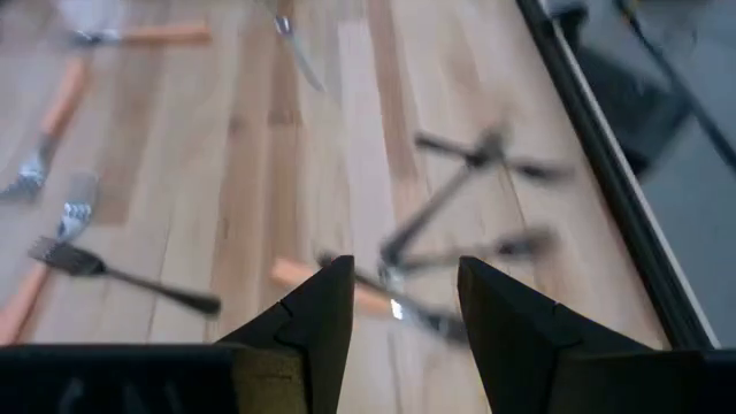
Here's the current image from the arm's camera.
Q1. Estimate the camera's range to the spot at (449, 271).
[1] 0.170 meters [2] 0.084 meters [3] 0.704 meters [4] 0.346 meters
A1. 4

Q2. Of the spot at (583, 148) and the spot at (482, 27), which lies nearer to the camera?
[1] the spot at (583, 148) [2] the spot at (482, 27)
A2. 1

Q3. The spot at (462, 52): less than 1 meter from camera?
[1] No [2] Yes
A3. 2

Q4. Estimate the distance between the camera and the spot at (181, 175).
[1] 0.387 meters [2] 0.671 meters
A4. 1

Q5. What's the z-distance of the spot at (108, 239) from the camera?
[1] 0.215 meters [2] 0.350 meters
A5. 2

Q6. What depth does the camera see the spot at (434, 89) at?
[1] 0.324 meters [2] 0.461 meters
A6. 2

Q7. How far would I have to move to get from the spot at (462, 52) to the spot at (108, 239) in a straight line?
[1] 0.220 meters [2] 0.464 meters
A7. 2

